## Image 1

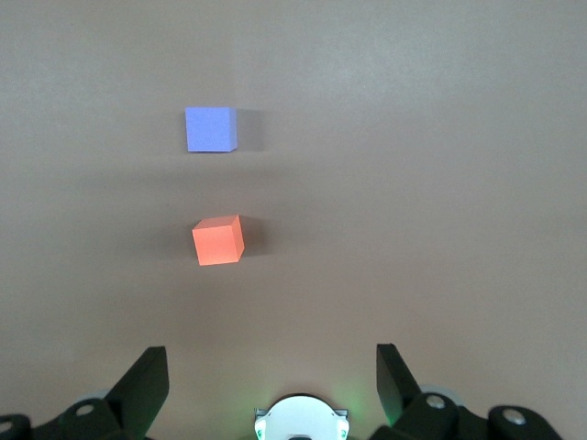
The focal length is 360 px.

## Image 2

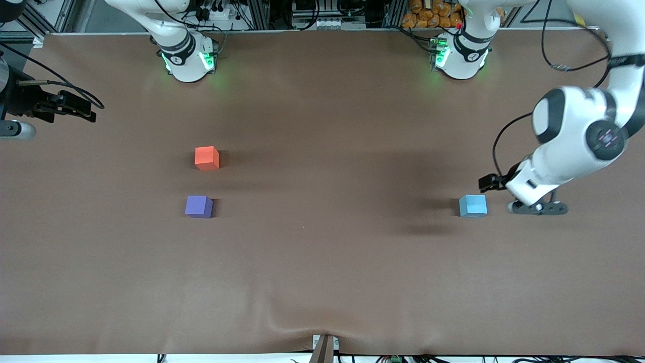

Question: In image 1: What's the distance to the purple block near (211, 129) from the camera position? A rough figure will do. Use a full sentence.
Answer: The estimated depth of the purple block near (211, 129) from the camera is 50 cm.

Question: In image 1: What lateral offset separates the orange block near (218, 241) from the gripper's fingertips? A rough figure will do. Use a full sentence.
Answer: The left-right offset of the orange block near (218, 241) with respect to the end effector is 11 cm left.

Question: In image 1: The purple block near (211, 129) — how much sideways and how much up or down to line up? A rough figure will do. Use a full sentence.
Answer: For a straight-on approach to the purple block near (211, 129), shift the end effector 11 cm left and 15 cm up.

